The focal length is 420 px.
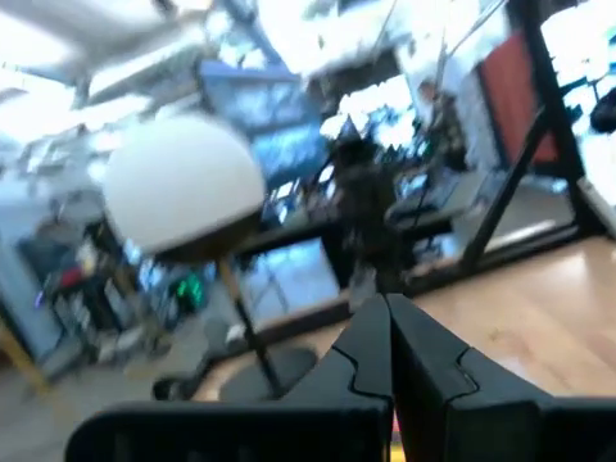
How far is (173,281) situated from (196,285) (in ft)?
1.17

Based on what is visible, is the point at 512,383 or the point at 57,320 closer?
the point at 512,383

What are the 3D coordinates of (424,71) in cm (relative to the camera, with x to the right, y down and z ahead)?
(121.5, -166.6, 424.8)

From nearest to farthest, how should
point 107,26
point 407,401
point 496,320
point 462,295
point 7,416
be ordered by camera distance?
point 407,401
point 496,320
point 462,295
point 107,26
point 7,416

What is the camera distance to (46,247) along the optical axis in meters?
4.50

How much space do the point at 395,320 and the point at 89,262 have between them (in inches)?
191.87

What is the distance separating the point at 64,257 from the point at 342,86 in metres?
3.37

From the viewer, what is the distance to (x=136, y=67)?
421.6 cm

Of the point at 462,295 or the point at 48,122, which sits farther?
the point at 48,122

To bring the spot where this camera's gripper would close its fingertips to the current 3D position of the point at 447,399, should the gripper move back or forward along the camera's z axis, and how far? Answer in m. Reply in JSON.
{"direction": "back", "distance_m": 0.049}

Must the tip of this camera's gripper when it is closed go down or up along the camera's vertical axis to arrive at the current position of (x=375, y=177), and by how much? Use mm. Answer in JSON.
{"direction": "up", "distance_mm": 92}

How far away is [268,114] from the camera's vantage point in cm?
141.9

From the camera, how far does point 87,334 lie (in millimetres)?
4541

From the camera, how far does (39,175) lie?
441.2cm

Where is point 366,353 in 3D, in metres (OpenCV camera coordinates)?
(0.010, 0.021, 0.071)

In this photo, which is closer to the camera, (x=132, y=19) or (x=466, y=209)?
(x=466, y=209)

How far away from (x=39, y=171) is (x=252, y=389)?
4702 millimetres

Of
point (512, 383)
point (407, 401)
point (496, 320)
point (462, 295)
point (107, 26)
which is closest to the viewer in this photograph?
point (512, 383)

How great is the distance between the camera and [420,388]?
72 mm

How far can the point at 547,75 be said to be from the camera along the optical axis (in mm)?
655

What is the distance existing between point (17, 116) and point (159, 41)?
156.9cm

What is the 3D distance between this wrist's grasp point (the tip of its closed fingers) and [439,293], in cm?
65.9

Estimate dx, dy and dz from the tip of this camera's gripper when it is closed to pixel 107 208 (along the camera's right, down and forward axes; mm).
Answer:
(-261, -47, 415)

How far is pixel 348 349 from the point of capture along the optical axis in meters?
0.07

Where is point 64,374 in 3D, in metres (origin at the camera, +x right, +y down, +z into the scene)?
(-2.718, 1.610, 4.860)

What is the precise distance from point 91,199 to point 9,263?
105.1 cm

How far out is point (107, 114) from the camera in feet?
14.19
